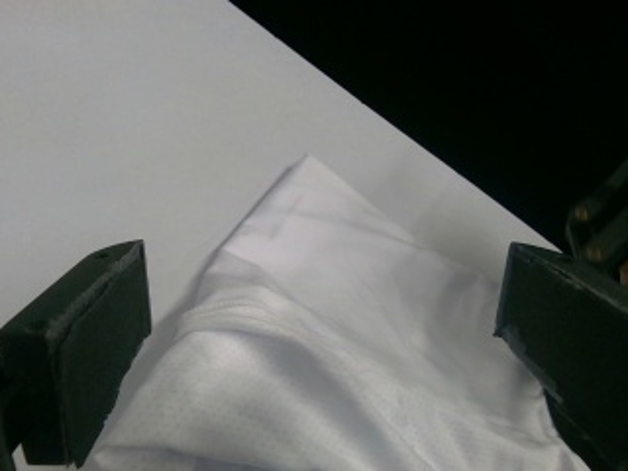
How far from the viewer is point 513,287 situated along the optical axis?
9.5cm

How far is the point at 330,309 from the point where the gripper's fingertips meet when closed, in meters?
0.10

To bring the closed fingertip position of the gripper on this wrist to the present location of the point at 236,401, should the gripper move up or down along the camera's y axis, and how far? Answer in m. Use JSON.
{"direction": "down", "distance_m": 0.046}

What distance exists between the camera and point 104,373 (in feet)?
0.24

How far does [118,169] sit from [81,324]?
0.16 metres

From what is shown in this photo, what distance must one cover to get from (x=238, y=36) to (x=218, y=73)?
103mm

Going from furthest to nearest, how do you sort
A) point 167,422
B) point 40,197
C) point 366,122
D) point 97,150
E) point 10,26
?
point 366,122, point 10,26, point 97,150, point 40,197, point 167,422

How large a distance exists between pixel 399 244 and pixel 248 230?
4.47 inches

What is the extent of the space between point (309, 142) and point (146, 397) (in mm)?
238

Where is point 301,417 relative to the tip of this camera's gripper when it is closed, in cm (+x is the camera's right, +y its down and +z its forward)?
(-0.7, 5.4, 2.8)

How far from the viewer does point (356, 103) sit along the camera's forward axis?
0.44 meters

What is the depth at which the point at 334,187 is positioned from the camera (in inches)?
11.61

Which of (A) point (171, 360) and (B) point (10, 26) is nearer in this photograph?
(A) point (171, 360)

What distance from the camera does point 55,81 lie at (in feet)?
0.74

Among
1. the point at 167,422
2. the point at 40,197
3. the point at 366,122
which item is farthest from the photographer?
the point at 366,122

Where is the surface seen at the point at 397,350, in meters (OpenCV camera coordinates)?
(0.041, 0.057, 0.216)

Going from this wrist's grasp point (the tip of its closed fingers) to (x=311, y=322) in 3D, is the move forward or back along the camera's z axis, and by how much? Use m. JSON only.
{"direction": "forward", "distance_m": 0.053}

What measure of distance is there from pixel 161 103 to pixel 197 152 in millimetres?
49

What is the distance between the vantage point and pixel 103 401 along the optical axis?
0.07 metres

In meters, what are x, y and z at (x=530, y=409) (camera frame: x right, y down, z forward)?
(0.116, 0.094, 0.236)

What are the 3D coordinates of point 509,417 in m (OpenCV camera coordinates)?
(0.100, 0.093, 0.224)

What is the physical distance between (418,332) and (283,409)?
116 millimetres

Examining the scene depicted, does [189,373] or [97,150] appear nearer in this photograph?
[189,373]

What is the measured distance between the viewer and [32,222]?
16.0 cm

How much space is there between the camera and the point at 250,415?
0.443 feet

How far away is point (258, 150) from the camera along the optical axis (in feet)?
0.93
